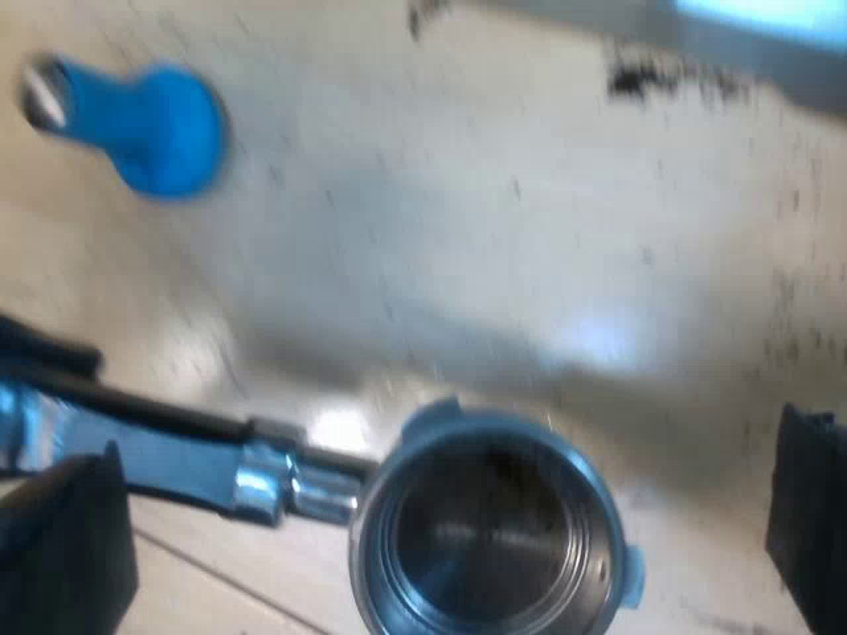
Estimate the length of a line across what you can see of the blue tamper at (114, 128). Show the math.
Real span ≈ 7.6 cm
Edge pixels: (26, 121), (229, 137)
Apparent span = √((229 − 26)² + (137 − 121)²) = 204 px
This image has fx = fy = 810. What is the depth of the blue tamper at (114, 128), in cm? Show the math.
Depth = focal length × real span / apparent span = 810 × 7.6 / 204 = 30.2 cm
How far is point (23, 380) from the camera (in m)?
0.201
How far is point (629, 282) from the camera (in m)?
0.284
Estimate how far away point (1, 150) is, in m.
0.358
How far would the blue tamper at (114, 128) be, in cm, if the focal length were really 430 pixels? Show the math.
Depth = focal length × real span / apparent span = 430 × 7.6 / 204 = 16.0 cm
